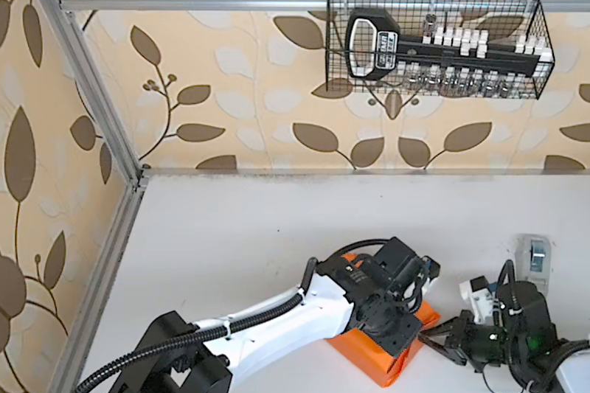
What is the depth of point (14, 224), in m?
0.871
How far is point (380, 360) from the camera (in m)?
0.862
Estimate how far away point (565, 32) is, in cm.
99.1
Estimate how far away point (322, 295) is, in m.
0.599
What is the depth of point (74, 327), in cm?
104.4
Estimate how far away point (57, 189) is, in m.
1.002
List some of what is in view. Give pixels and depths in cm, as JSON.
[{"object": "black tool set in basket", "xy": [374, 49], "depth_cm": 86.1}]
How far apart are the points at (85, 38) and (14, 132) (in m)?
0.256
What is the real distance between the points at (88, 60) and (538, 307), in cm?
92.2
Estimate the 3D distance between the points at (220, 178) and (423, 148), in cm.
46.2
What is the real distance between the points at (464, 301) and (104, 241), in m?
0.783
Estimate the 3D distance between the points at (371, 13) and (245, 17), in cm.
27.9
